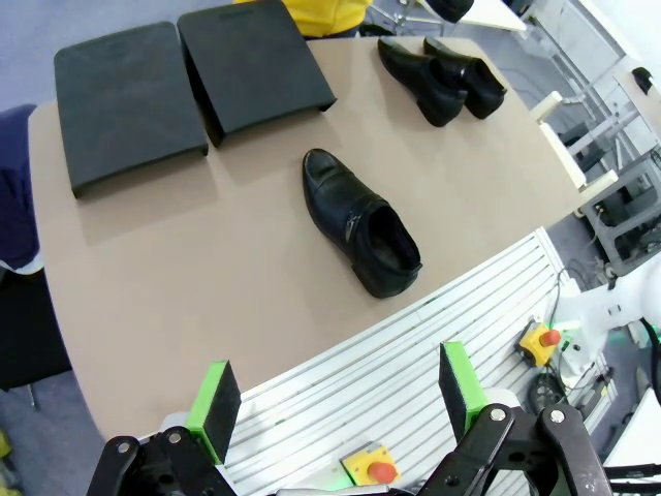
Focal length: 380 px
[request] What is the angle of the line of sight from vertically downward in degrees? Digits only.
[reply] 28
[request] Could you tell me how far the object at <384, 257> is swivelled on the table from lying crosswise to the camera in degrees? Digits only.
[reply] 55
